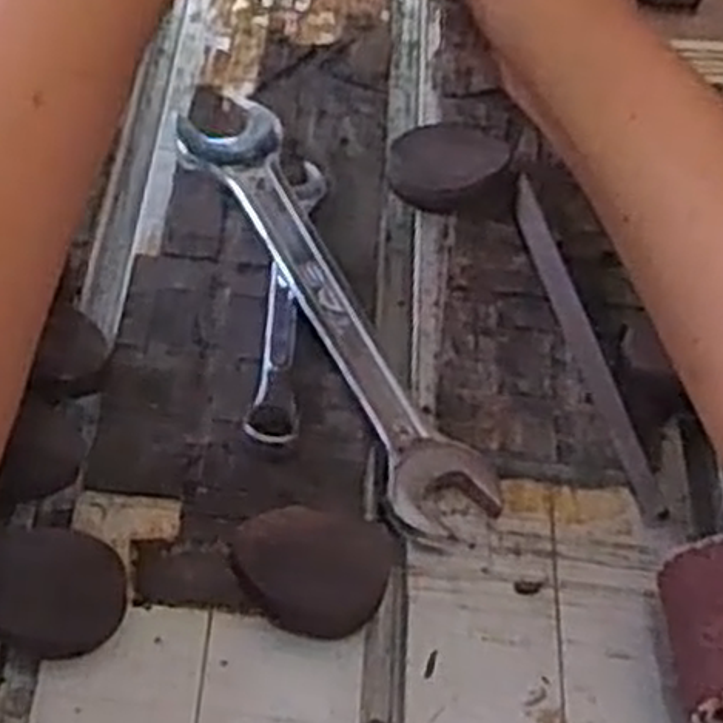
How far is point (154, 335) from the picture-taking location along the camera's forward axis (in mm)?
374

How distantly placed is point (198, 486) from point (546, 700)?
4.70 inches

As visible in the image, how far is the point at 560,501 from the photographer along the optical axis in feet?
1.161

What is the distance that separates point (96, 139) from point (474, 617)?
0.166 meters

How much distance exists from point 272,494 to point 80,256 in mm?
115

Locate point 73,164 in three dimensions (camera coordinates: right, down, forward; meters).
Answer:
(-0.072, -0.048, 0.288)

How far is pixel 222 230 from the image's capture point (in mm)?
410

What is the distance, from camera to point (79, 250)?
0.394m

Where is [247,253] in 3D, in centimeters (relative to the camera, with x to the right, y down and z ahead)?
(-4.0, -3.7, 40.3)

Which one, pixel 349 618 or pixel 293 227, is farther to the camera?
pixel 293 227

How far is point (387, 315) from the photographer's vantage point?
1.353 feet

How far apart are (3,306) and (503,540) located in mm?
161

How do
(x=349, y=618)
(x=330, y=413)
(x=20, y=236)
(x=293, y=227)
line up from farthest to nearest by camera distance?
(x=293, y=227) → (x=330, y=413) → (x=349, y=618) → (x=20, y=236)

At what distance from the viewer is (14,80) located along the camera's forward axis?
0.268 meters

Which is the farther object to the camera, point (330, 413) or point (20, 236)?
point (330, 413)

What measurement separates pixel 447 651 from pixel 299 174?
19.2 cm

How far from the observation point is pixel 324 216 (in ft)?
1.390

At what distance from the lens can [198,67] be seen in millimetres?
471

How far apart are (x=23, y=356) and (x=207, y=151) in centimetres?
15.3

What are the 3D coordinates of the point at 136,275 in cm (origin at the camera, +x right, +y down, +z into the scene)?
(-7.8, -2.9, 39.2)

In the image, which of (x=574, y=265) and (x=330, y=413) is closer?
(x=330, y=413)

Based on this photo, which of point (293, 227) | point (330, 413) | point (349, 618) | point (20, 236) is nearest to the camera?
point (20, 236)

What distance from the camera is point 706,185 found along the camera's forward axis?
1.042 feet
